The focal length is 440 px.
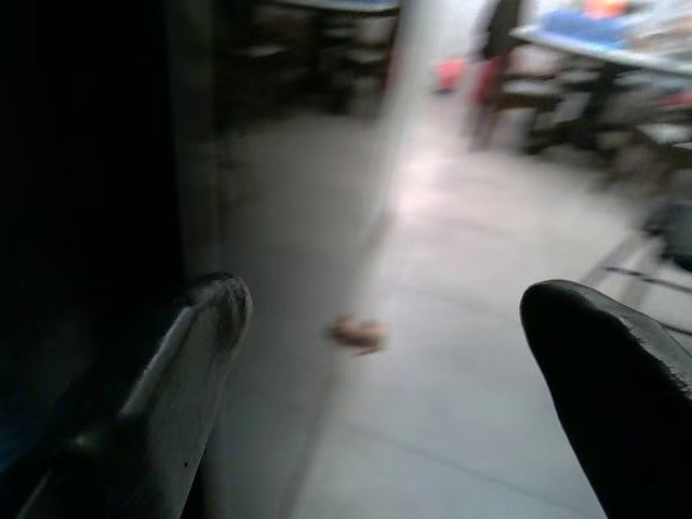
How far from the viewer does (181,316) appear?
0.245 feet

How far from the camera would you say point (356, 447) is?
89.3 centimetres

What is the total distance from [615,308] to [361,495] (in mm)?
877

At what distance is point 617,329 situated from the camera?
7.3 cm

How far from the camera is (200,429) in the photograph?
7.9cm

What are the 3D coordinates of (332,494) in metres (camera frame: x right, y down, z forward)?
(-0.020, 0.450, 0.831)

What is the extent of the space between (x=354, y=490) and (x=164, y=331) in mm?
884

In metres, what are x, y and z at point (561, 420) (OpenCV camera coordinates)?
(0.045, 0.033, 0.089)

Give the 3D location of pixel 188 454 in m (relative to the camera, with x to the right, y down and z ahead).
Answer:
(-0.026, 0.033, 0.074)

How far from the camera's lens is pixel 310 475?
2.774 feet

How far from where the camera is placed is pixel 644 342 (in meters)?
0.068

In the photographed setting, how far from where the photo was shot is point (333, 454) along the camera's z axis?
878mm

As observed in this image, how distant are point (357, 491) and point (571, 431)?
33.81 inches

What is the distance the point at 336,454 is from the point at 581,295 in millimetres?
885

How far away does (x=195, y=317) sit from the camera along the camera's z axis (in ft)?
0.250

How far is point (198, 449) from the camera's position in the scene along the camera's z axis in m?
0.079

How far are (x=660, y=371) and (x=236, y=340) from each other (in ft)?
0.263
